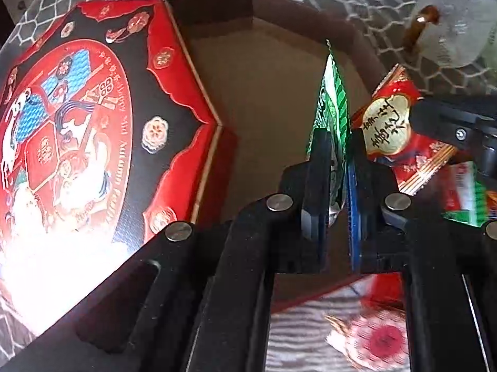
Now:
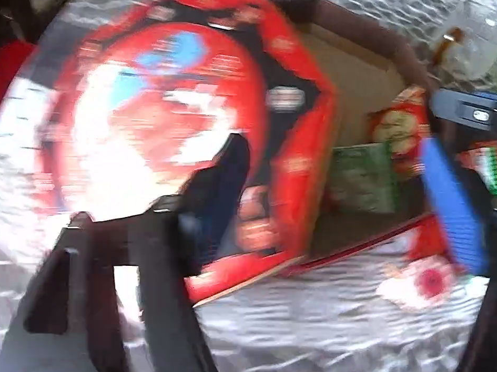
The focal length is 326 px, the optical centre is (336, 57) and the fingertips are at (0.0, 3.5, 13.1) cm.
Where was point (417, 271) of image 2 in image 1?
[369, 327]
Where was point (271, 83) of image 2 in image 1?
[151, 111]
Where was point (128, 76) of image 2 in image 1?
[34, 105]
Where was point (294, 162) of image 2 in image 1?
[158, 218]
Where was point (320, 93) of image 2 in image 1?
[200, 125]
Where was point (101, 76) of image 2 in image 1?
[19, 105]
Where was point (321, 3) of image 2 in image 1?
out of view
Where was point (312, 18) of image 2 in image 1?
[253, 11]
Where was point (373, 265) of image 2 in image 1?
[320, 314]
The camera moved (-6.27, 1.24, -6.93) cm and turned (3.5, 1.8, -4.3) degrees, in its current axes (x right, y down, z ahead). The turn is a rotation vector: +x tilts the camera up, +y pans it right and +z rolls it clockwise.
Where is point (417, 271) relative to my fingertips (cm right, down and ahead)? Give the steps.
Match in image 1: (369, 327)
Lens distortion: too large to triangulate
Depth ≈ 20.8 cm
Right of the camera ≈ 6.4 cm
Down from the camera ≈ 16.7 cm
From the fingertips = (right, down, depth) - fingertips = (6.4, 16.7, 20.8) - (0.0, 3.5, 13.1) = (6.4, 13.2, 7.7) cm
Is that point where the fingertips would close? no
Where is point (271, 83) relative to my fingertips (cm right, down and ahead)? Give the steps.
Match in image 1: (151, 111)
Lens distortion: too large to triangulate
Depth ≈ 21.0 cm
Right of the camera = (x - centre x) × depth / focal length = (271 - 336) × 21.0 / 326 = -4.2 cm
Down from the camera = (y - centre y) × depth / focal length = (83 - 57) × 21.0 / 326 = 1.7 cm
From the fingertips = (right, down, depth) - fingertips = (-4.2, 1.7, 21.0) - (0.0, 3.5, 13.1) = (-4.2, -1.8, 7.9) cm
Is that point where the fingertips would close? no
